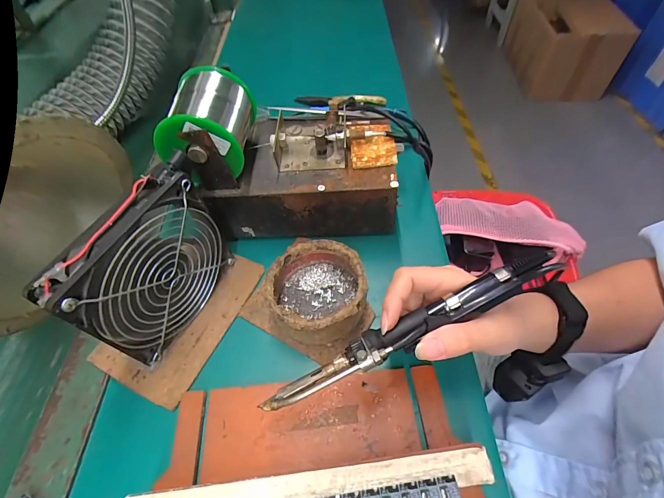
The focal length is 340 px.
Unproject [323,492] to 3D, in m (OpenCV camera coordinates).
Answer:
(-0.005, 0.142, 0.196)

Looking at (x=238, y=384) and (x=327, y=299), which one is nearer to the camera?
(x=238, y=384)

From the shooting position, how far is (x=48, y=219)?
0.31 meters

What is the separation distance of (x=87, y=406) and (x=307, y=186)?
0.841ft

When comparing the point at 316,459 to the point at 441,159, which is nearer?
the point at 316,459

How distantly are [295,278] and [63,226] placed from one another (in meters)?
0.22

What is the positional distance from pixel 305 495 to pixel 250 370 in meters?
0.10

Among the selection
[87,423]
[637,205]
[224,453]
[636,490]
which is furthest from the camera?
[637,205]

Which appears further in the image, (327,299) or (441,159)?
(441,159)

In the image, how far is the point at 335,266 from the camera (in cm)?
32.4

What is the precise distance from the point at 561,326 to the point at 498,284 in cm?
9.2

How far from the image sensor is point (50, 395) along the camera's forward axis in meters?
0.28

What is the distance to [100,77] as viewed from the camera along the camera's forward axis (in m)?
0.44

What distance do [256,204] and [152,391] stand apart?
0.18 metres

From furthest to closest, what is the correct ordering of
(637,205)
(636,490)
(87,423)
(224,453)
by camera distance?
1. (637,205)
2. (87,423)
3. (224,453)
4. (636,490)

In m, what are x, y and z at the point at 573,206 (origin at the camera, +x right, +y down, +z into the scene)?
(1.170, -0.205, 1.625)

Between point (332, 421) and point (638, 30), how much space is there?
7.220 feet

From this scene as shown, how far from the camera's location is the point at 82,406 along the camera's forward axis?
0.27 metres

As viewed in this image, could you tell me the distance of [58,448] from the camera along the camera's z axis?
0.26 meters

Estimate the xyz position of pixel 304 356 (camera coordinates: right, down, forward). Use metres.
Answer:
(-0.023, 0.090, 0.280)

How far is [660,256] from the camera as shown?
288 millimetres

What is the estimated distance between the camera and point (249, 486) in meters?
0.20

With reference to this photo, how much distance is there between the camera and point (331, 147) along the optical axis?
31.9cm
